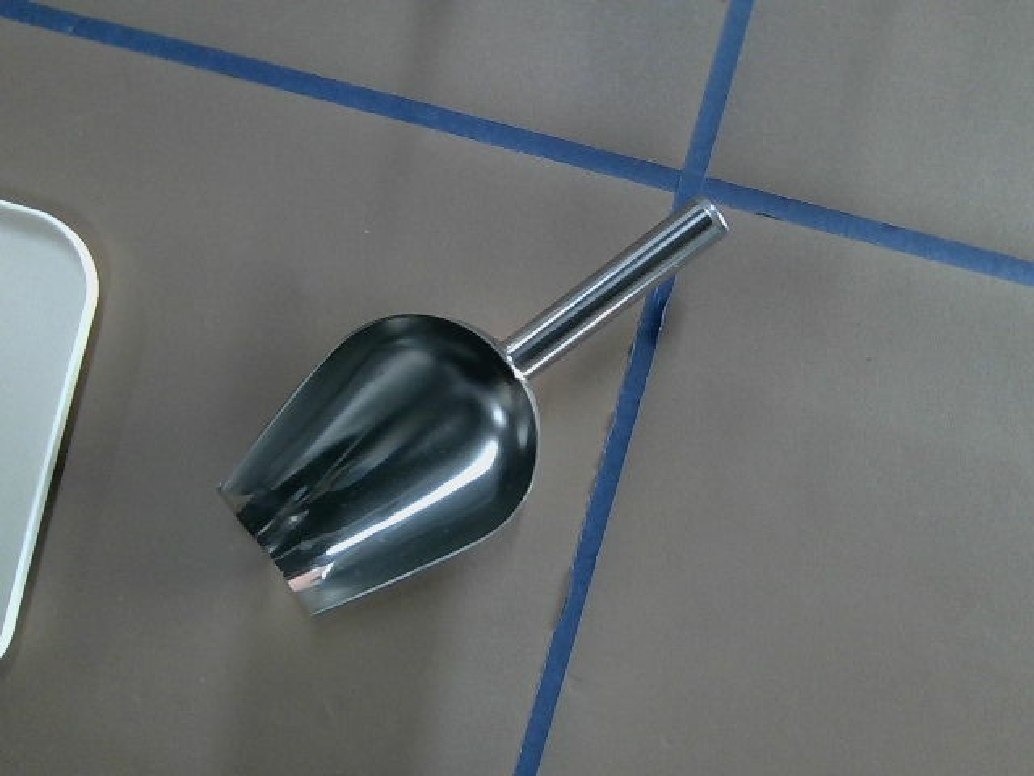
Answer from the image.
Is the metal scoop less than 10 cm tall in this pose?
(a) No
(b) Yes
b

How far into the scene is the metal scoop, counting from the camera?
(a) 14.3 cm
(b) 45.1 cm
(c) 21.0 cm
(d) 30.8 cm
d

